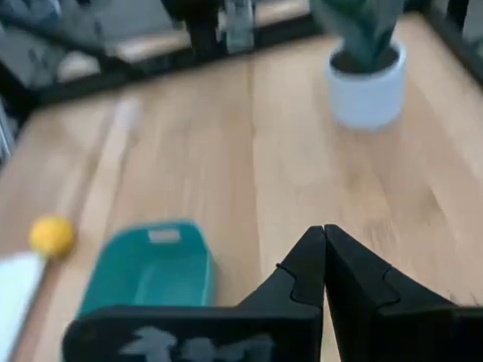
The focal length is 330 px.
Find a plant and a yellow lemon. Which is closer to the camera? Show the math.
Plant: at (361, 19), depth ≈ 30.3 cm
Yellow lemon: at (52, 229), depth ≈ 36.9 cm
Depths: 30.3 < 36.9
Closer: plant
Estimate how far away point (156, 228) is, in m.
0.311
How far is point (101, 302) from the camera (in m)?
0.289
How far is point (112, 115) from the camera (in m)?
0.553
